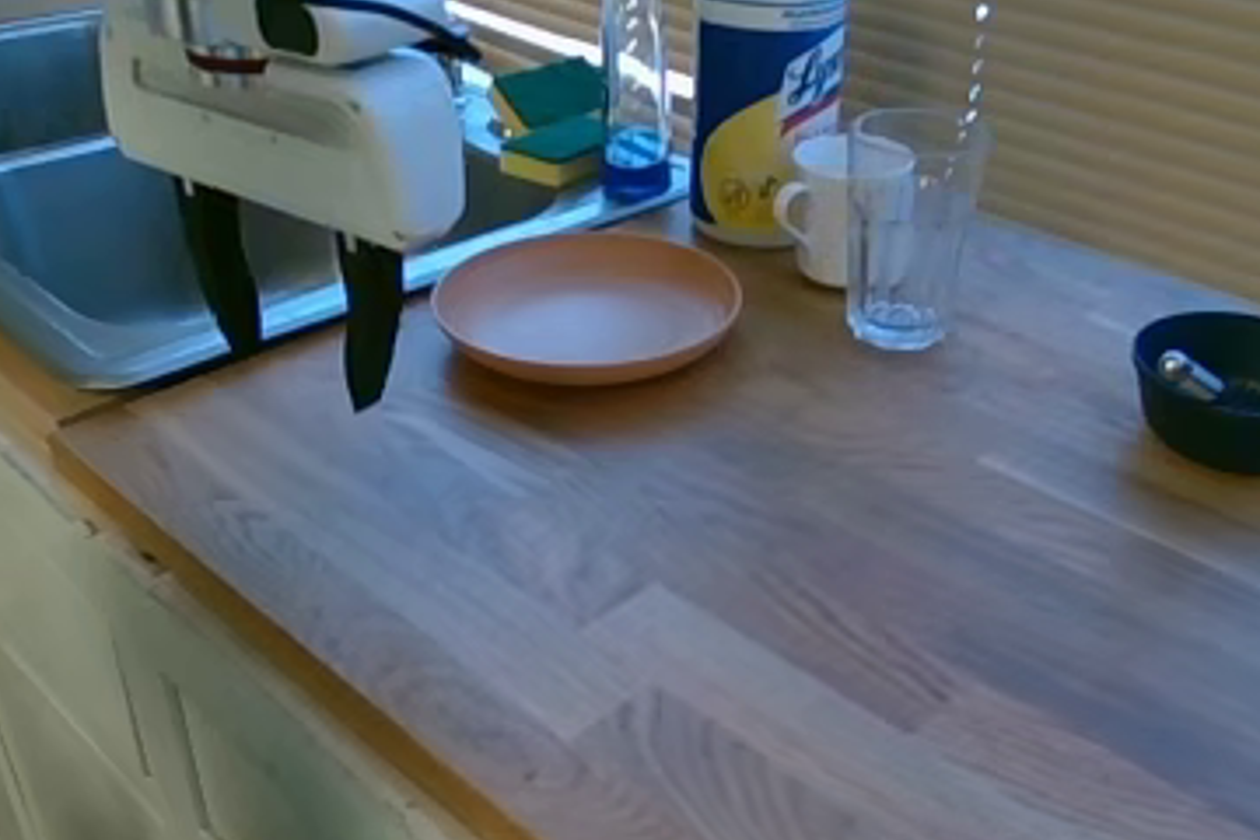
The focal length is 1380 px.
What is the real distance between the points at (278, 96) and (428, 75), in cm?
7.1
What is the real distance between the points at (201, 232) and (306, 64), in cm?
15.1
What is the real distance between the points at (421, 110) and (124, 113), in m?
0.18
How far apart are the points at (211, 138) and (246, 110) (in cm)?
2.9
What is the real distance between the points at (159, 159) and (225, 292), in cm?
6.9
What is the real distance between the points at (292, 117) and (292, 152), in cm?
1.5
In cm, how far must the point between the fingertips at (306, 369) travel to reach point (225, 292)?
5.3
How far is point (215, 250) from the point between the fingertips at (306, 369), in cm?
7.1
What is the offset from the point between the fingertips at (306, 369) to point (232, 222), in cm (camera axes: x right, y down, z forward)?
-3.1, -7.0, -1.6
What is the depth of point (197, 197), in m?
0.65
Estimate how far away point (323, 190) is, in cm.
58.4
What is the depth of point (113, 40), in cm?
62.6
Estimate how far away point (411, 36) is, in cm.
54.6
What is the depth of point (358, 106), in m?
0.54
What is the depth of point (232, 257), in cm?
67.0
